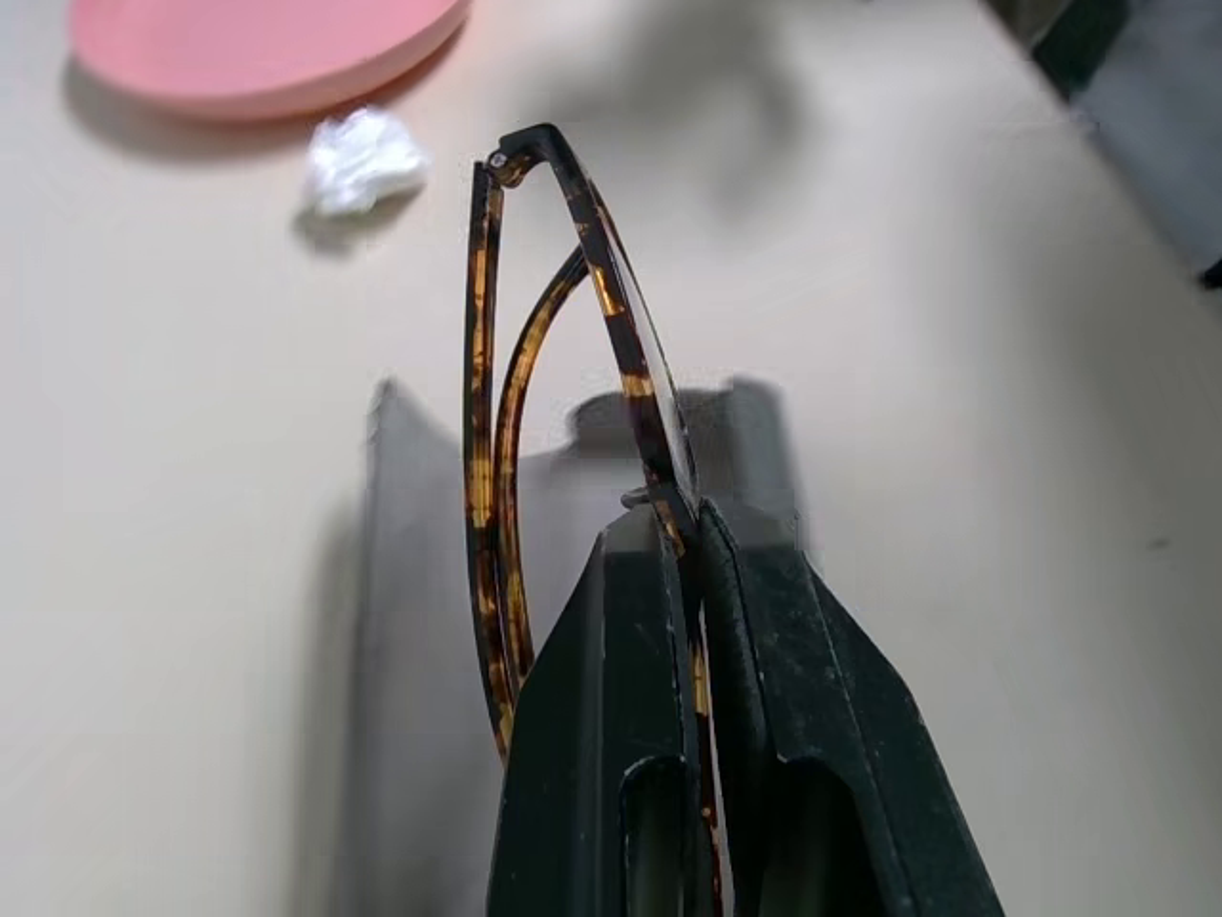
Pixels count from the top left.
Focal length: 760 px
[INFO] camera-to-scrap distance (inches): 10.9
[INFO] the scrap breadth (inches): 1.7
